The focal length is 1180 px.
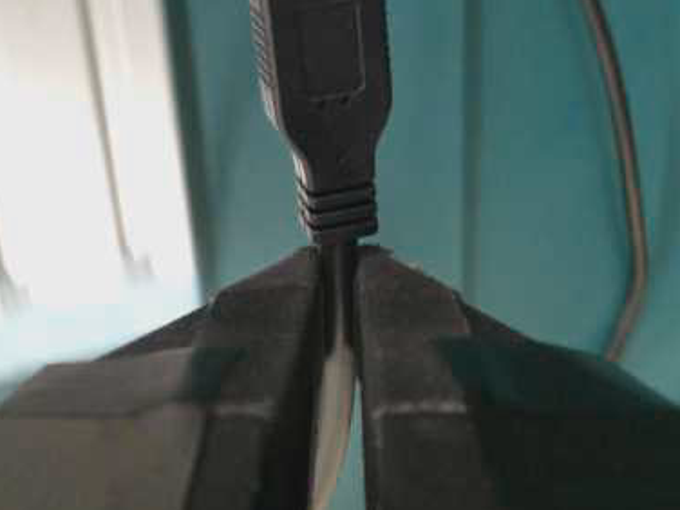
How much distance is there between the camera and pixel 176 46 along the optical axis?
0.968ft

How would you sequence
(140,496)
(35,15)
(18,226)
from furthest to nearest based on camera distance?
1. (18,226)
2. (35,15)
3. (140,496)

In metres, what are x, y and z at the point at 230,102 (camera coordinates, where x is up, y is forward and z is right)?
(0.040, 0.307, -0.029)

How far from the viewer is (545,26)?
329mm

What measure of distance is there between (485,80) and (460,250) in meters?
0.05

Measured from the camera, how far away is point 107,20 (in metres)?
0.28

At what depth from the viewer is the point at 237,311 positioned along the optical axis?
0.12m

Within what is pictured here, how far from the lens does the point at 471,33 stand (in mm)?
322

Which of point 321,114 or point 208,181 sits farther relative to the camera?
point 208,181

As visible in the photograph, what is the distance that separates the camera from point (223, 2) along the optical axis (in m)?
0.29

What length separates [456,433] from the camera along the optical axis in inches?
3.28

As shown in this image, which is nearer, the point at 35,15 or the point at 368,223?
the point at 368,223

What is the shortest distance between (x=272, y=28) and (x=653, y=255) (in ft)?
0.86

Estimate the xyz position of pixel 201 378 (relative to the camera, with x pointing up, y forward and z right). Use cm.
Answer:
(-1.0, 9.2, -1.1)

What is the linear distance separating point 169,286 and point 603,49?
0.14 metres

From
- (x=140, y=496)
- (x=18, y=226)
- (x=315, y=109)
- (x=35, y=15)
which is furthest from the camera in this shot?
(x=18, y=226)

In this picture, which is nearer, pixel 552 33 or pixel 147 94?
pixel 147 94

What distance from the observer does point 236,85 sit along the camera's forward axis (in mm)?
306

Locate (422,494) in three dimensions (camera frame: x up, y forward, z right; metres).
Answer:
(-0.016, 0.077, 0.005)

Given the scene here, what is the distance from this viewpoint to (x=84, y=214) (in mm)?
302

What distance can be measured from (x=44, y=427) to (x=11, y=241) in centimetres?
22.8

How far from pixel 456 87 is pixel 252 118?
59 millimetres
